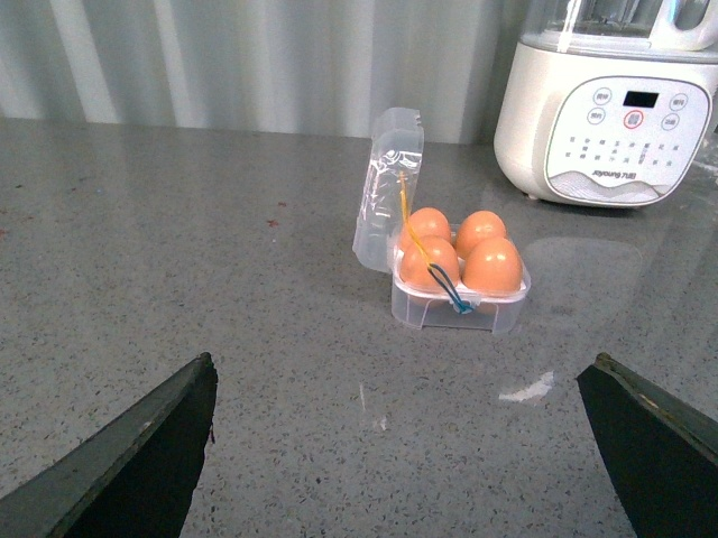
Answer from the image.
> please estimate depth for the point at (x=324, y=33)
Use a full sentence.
The point at (x=324, y=33) appears at a camera distance of 68.0 cm.
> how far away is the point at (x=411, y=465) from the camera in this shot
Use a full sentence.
The range from the camera to the point at (x=411, y=465) is 23.5 cm.
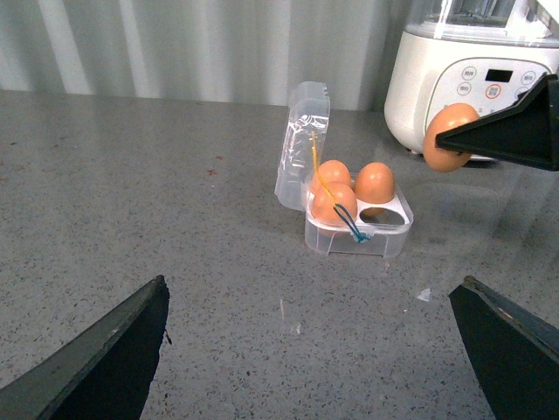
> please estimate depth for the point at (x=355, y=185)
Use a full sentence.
The point at (x=355, y=185) appears at a camera distance of 36.0 cm.
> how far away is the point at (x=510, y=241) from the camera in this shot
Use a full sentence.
The range from the camera to the point at (x=510, y=241) is 36.7 cm.
